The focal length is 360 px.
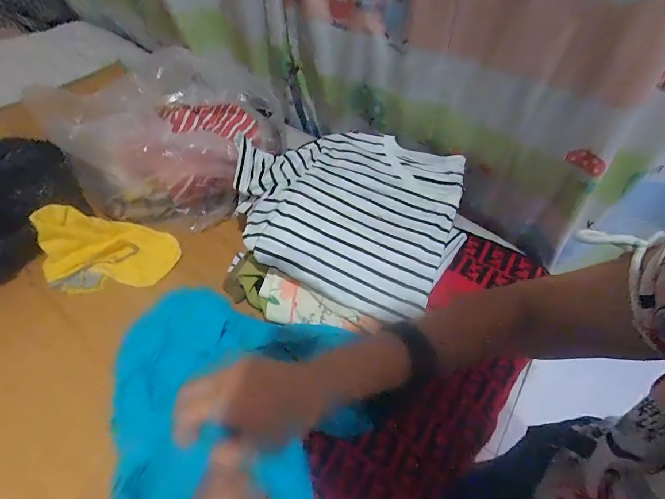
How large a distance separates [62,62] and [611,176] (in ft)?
4.547

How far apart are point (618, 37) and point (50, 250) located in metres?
0.738

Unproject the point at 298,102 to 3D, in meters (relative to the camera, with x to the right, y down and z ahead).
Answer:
(-0.070, -0.305, 0.744)

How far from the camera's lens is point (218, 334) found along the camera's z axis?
0.454m

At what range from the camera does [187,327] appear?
451mm

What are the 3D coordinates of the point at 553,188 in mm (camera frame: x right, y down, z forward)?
(334, -92, 542)

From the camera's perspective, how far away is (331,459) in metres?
0.406

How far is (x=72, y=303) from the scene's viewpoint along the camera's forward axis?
1.639 feet

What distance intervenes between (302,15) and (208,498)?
2.121ft

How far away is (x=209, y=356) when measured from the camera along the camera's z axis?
43.6 cm

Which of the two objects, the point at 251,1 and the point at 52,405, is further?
the point at 251,1

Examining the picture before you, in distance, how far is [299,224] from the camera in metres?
0.471

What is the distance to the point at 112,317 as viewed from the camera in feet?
1.650

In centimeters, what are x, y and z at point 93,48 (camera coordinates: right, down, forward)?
(-71.2, -60.2, 107.5)

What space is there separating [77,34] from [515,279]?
1.311 m

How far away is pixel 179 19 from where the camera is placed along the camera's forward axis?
2.799 feet

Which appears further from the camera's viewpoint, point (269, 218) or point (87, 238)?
point (87, 238)

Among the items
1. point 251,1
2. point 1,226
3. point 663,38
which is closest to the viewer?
point 663,38

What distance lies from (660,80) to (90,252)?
0.765m

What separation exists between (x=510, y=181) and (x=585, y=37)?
0.239 meters

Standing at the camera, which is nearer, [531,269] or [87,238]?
[87,238]

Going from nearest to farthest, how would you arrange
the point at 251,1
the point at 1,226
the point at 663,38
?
the point at 663,38, the point at 1,226, the point at 251,1

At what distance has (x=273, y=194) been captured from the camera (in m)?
0.493
